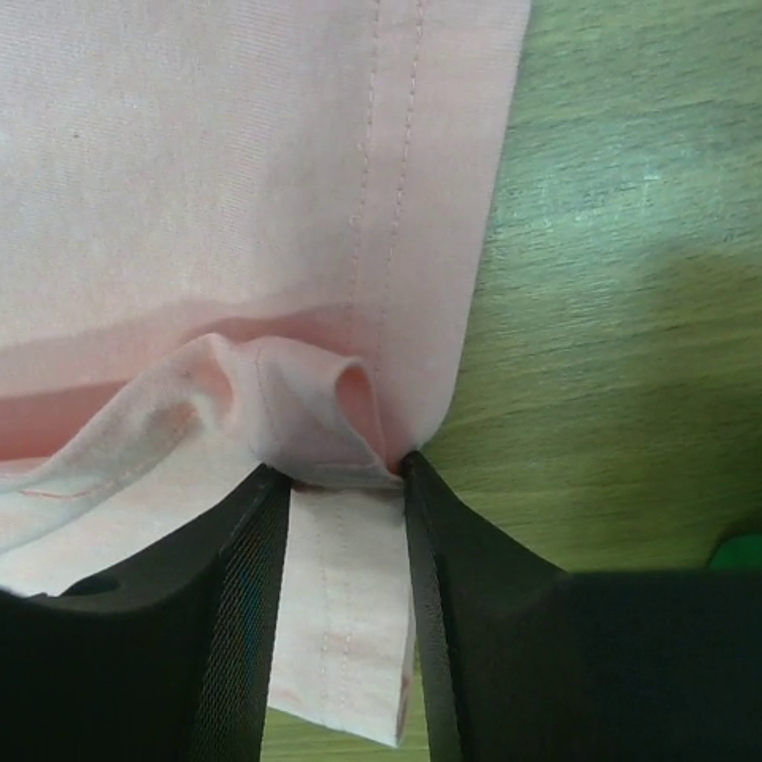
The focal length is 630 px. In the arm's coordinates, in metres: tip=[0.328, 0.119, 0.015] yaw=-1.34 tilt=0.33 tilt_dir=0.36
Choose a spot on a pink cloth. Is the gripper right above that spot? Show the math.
Pink cloth: pixel (169, 246)
Spot straight below the gripper: (344, 466)
Error right in the picture ≈ -0.032 m
Error up in the picture ≈ 0.055 m
Picture right, in the arm's axes = (cos(yaw), sin(yaw)) = (cos(-1.34), sin(-1.34)) = (0.229, -0.973)
Picture up, in the arm's axes = (-sin(yaw), cos(yaw)) = (0.973, 0.229)
Move = error right × picture right + error up × picture up = -0.032 × (0.229, -0.973) + 0.055 × (0.973, 0.229) = (0.046, 0.044) m
Goal = tip + move = (0.328, 0.119) + (0.046, 0.044) = (0.374, 0.163) m
Length of the move = √(0.046² + 0.044²) = 0.064 m
Lined up (within 0.02 m)? 0.064 ≥ 0.02, so no
